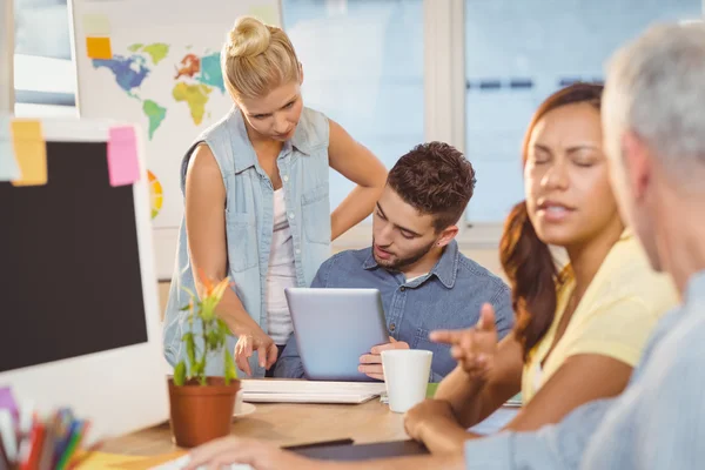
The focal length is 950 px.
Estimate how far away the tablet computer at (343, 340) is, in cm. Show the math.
Endpoints: (293, 335), (388, 335)
Real span ≈ 19.7 cm
Apparent span = 388 - 293 = 95 px
Depth = focal length × real span / apparent span = 950 × 19.7 / 95 = 197.0 cm
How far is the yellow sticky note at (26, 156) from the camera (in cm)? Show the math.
Endpoints: (27, 119), (30, 186)
Real span ≈ 8.6 cm
Apparent span = √((30 - 27)² + (186 - 119)²) = 67 px
Depth = focal length × real span / apparent span = 950 × 8.6 / 67 = 121.9 cm
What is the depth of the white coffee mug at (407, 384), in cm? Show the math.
Endpoints: (404, 349), (404, 413)
Real span ≈ 11.4 cm
Apparent span = 413 - 349 = 64 px
Depth = focal length × real span / apparent span = 950 × 11.4 / 64 = 169.2 cm
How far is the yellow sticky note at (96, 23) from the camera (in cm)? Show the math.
Endpoints: (83, 24), (109, 24)
Real span ≈ 10.7 cm
Apparent span = 109 - 83 = 26 px
Depth = focal length × real span / apparent span = 950 × 10.7 / 26 = 391.0 cm
